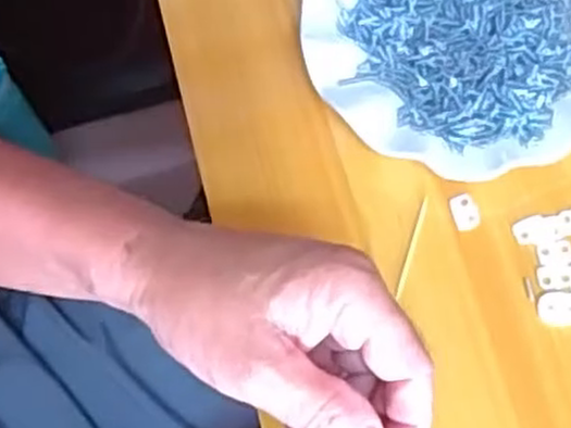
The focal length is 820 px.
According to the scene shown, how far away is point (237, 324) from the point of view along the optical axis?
0.299 meters

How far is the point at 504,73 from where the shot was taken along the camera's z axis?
17.52 inches

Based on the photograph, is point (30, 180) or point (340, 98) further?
point (340, 98)

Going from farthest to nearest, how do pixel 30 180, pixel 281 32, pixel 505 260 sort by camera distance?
1. pixel 281 32
2. pixel 505 260
3. pixel 30 180

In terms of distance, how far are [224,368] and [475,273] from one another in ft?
0.574

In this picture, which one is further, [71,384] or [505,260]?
[71,384]

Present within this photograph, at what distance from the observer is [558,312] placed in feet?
1.323

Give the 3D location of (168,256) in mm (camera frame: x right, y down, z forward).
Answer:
(-43, 17, 316)

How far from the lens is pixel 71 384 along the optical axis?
18.82 inches

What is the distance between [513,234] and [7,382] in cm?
28.5

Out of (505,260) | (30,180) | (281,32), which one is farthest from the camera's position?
(281,32)

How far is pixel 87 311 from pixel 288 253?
215 millimetres

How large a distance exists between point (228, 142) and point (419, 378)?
0.633 ft

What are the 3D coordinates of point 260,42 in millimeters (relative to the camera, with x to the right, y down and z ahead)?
(-12, -96, 473)

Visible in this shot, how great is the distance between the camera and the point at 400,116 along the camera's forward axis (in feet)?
1.468

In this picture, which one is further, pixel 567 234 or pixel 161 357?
pixel 161 357

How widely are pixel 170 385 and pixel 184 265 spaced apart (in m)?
0.189

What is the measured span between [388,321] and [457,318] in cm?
12.1

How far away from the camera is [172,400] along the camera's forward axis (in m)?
0.480

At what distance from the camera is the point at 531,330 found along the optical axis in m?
0.402

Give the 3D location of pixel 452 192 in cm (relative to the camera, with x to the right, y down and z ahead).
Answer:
(9.2, -1.1, 43.7)

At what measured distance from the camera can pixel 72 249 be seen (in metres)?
0.330

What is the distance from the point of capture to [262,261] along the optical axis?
0.310 m
